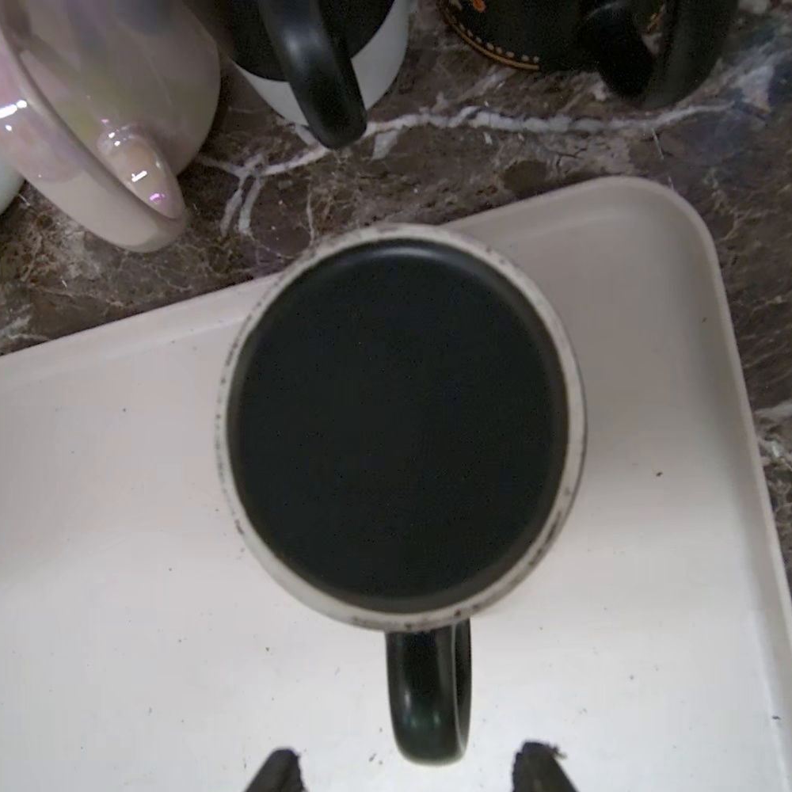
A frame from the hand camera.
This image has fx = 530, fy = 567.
To slide the white tray @ (62, 576) toward the centre of the photo, which side of it should you push on, left or right? Left.
In an unaltered print of this photo, which half, right or left, should you tell a friend to check for the part of the white tray @ (62, 576)? Left.
